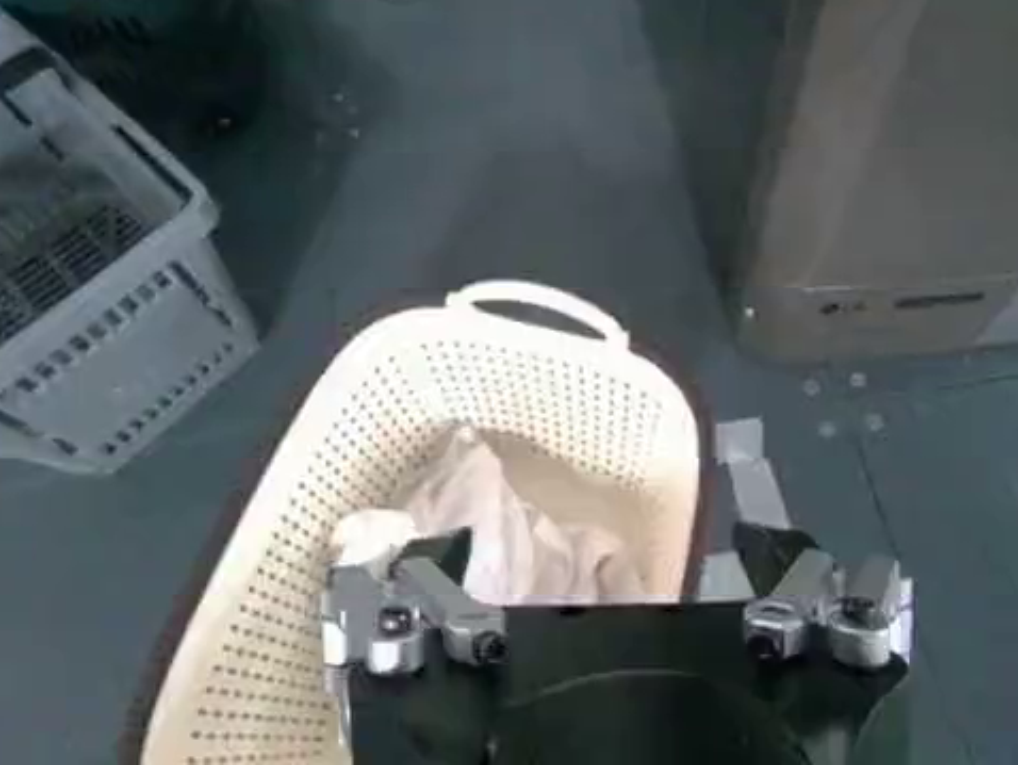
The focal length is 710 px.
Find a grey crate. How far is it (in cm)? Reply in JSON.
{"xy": [43, 280], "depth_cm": 73.8}
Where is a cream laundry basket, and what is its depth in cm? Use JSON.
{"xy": [303, 535], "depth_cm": 49.2}
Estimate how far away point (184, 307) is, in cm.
61.5
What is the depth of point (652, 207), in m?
0.791
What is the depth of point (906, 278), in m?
0.571
